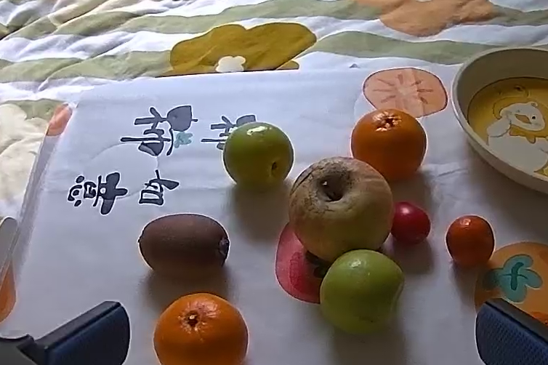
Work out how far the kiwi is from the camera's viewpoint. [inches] ~14.5 inches
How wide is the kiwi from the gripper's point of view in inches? ~1.7 inches
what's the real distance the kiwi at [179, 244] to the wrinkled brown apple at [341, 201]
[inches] ~4.5 inches
